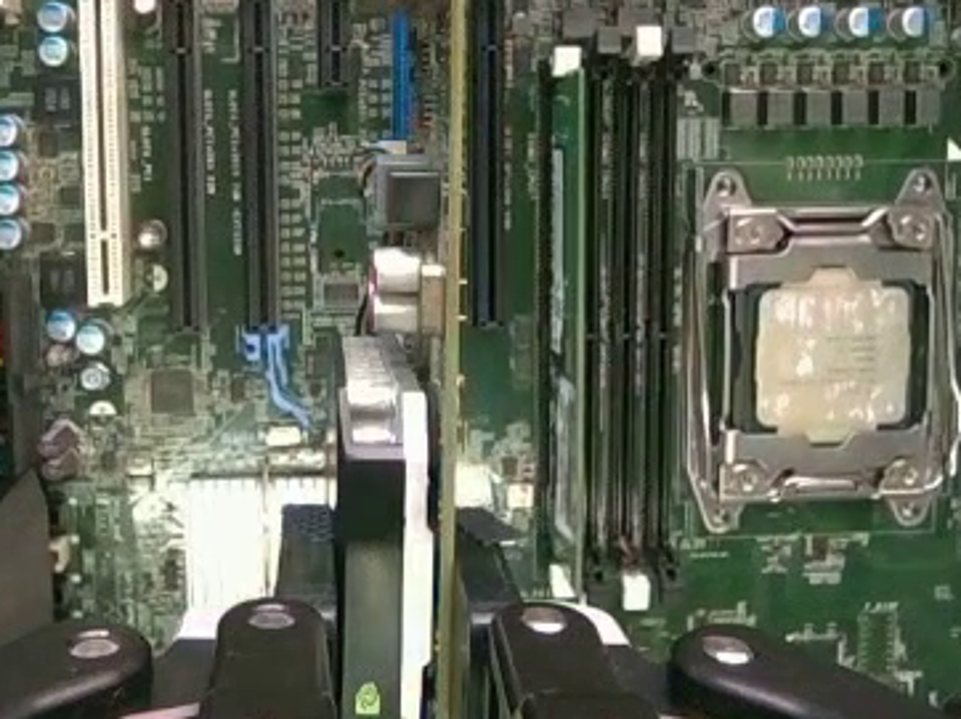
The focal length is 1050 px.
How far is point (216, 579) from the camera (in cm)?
28.9
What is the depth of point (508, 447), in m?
0.29
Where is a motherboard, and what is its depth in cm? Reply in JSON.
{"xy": [795, 210], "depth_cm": 28.7}
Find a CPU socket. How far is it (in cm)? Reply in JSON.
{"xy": [824, 396], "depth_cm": 28.8}
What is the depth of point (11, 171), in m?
0.28
